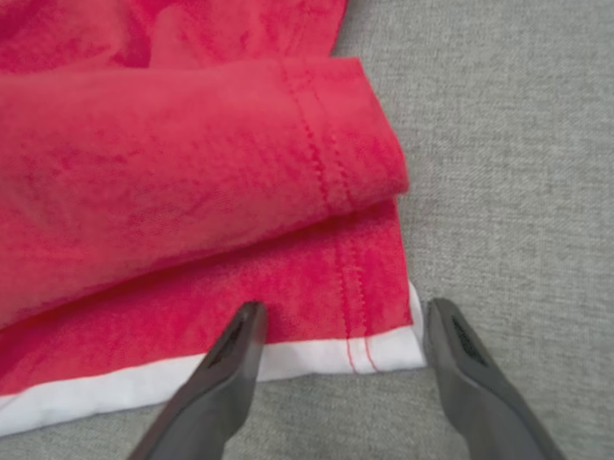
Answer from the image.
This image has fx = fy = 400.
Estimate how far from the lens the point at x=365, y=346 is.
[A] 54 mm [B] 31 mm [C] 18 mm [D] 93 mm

[D]

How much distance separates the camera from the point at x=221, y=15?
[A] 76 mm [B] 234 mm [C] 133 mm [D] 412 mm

[C]

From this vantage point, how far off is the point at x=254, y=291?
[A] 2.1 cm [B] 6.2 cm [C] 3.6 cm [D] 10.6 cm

[D]

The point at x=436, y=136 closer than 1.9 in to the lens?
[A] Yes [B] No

[B]

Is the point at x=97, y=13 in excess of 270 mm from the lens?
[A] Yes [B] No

[B]

